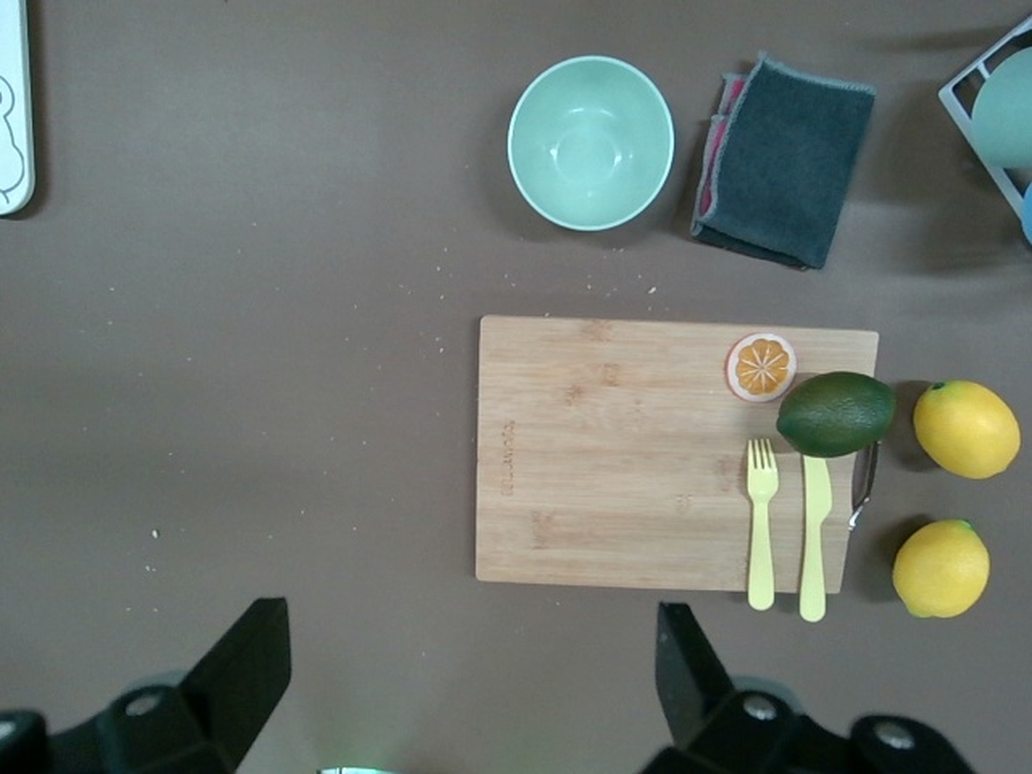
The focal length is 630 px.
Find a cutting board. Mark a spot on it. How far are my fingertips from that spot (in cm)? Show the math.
Where the fingertips would meet: pixel (478, 616), depth ≈ 16.4 cm
Cutting board: pixel (615, 431), depth ≈ 52.8 cm
Forward = object depth − fingertip depth = 52.8 − 16.4 = 36.4 cm
Right of the fingertips ≈ 9.1 cm
Down from the fingertips ≈ -2.4 cm
Straight-line distance = √(forward² + right² + down²) = √(36.4² + 9.1² + (-2.4)²) = 37.6 cm
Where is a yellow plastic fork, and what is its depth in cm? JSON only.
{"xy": [761, 474], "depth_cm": 52.0}
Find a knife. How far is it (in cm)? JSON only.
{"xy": [815, 468], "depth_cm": 52.6}
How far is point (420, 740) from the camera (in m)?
0.610
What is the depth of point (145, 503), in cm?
56.8
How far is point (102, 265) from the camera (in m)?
0.526
